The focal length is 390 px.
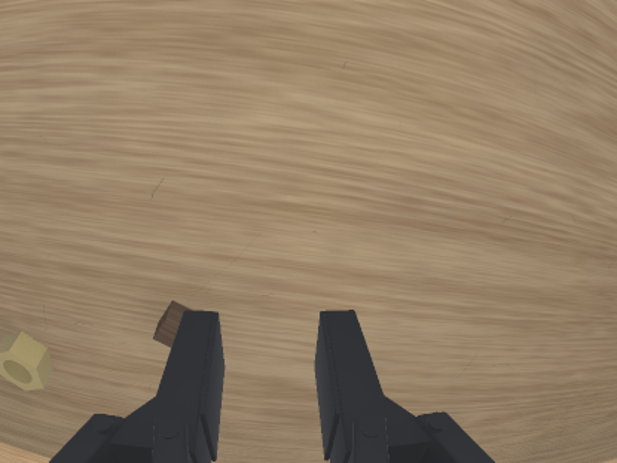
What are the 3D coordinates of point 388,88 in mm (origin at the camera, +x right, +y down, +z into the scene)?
(34, -60, 157)

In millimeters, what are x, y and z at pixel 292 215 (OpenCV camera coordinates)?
(-8, -8, 184)

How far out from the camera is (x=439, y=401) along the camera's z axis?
0.875 ft

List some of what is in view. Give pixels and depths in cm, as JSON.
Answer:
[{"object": "nut", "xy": [27, 356], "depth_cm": 20.5}]

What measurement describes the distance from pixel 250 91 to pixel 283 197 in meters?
0.050

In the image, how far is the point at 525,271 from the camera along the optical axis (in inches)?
8.29

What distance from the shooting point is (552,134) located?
17.0 centimetres

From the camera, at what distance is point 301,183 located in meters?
0.177

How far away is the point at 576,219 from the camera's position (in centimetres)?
19.5

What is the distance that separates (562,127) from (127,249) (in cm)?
23.2

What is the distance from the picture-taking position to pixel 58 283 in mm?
196

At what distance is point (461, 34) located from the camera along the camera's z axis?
146 mm

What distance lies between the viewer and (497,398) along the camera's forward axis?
273mm
